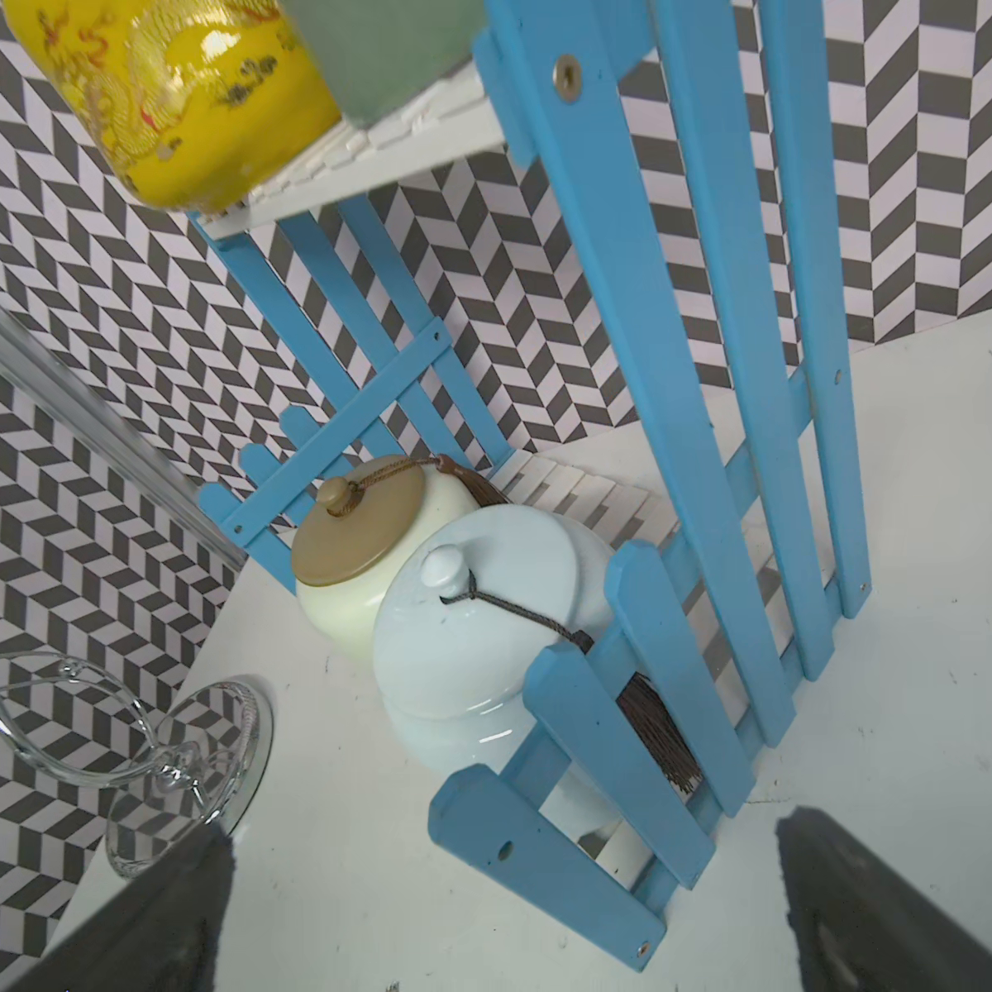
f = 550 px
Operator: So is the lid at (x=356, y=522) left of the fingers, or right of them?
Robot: Left.
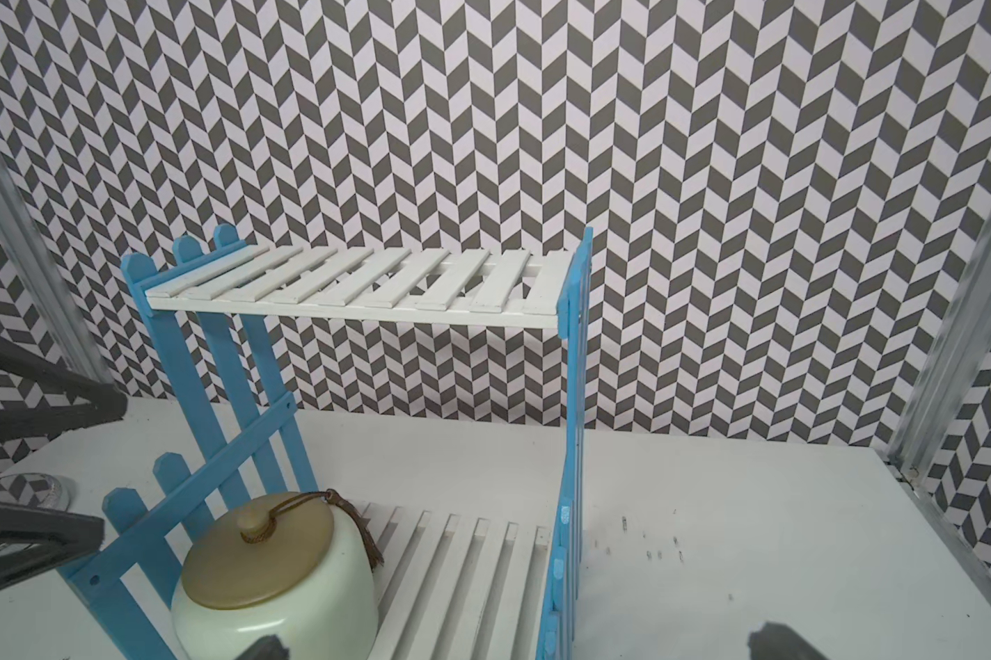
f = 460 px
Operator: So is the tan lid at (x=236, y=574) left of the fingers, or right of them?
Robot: Left.
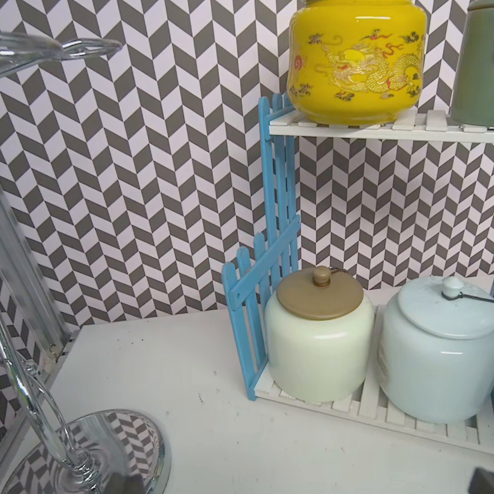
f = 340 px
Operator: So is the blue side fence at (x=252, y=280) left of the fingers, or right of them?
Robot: Left.
